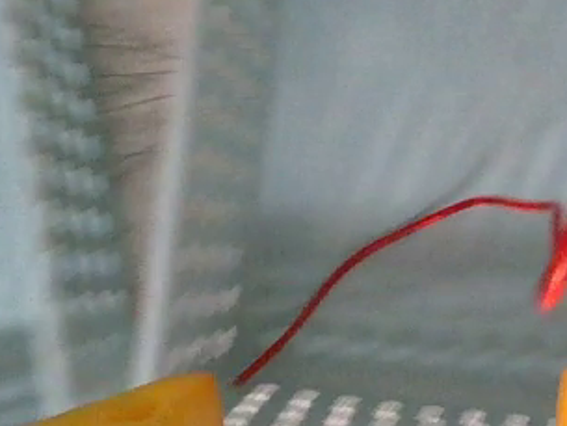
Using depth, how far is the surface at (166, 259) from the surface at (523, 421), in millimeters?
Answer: 144 millimeters.
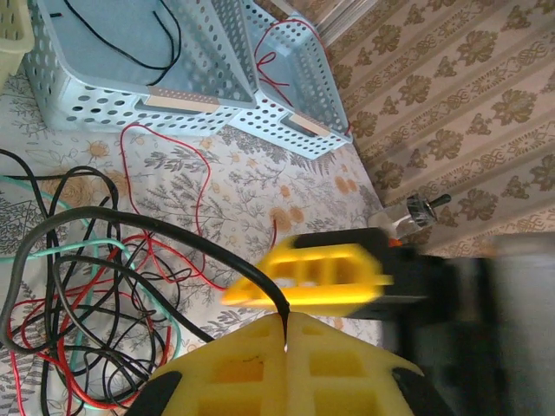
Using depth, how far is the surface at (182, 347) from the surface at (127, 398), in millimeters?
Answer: 58 millimeters.
